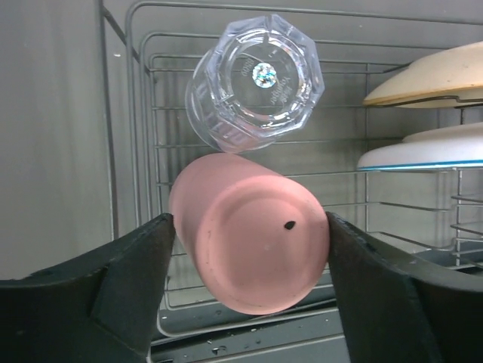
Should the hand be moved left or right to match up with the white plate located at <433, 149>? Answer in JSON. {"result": "right"}
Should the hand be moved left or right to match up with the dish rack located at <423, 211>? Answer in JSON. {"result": "right"}
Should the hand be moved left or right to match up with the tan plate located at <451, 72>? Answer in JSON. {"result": "right"}
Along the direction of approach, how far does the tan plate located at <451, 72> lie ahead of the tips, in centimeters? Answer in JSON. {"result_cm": 6.1}
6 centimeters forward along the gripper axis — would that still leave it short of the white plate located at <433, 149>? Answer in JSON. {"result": false}
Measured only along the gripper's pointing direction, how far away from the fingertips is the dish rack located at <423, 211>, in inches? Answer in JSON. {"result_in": 4.0}
